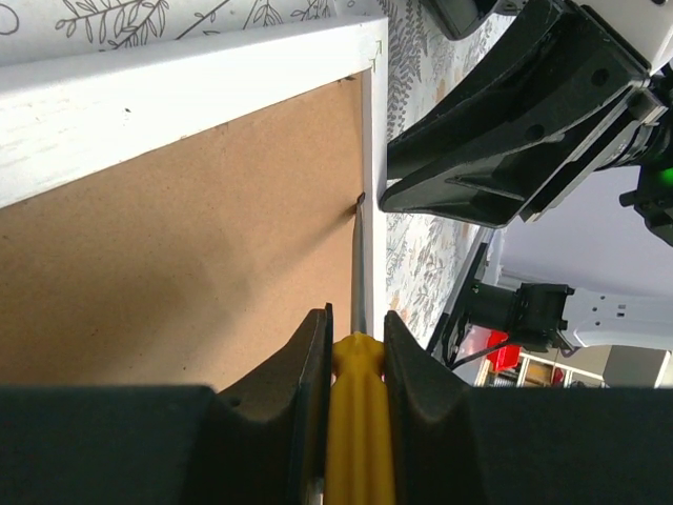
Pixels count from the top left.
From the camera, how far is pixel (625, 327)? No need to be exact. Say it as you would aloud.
nineteen inches
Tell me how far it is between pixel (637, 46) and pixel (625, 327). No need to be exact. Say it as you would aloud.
sixteen inches
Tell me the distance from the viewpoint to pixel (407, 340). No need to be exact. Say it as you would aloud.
four inches
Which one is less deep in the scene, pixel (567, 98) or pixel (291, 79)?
pixel (291, 79)
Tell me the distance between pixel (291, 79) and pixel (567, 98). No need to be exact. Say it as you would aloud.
five inches
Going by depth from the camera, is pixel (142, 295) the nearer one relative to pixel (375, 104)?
yep
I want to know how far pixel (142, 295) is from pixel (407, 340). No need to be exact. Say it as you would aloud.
three inches
